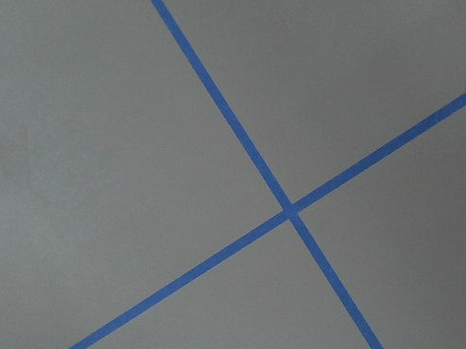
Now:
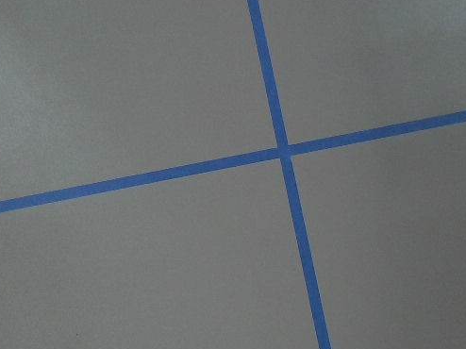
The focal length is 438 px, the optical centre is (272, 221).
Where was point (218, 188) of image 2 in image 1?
[246, 265]
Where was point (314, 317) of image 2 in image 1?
[374, 348]
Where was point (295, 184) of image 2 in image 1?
[312, 236]
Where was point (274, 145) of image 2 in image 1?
[280, 209]
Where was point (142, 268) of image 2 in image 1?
out of view
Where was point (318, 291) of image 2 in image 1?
[369, 325]
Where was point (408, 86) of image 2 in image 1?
[382, 104]
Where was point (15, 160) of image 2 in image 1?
[73, 305]
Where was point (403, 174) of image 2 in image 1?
[407, 190]
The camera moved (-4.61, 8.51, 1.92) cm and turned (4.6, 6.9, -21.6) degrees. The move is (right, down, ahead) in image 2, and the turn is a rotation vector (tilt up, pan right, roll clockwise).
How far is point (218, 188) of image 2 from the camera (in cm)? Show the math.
In image 1: (246, 265)
Lens distortion: small
Corrected for the turn = (246, 265) rotated by (-4.6, -6.9, 21.6) degrees = (172, 278)
Shift in y = 278 - 188 = 90 px
Pixels from centre = 278 - 221 = 57 px
Depth = (focal length * move down - pixels from centre * move ahead) / shift = (438 * 8.51 - 57 * 1.92) / 90 = (3727.38 - 109.44) / 90 = 3617.94 / 90 = 40.2 cm
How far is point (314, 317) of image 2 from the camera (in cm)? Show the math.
In image 1: (374, 348)
Lens distortion: small
Corrected for the turn = (374, 348) rotated by (-4.6, -6.9, 21.6) degrees = (262, 404)
Shift in y = 404 - 317 = 87 px
Pixels from centre = 404 - 221 = 183 px
Depth = (focal length * move down - pixels from centre * move ahead) / shift = (438 * 8.51 - 183 * 1.92) / 87 = (3727.38 - 351.36) / 87 = 3376.02 / 87 = 38.8 cm
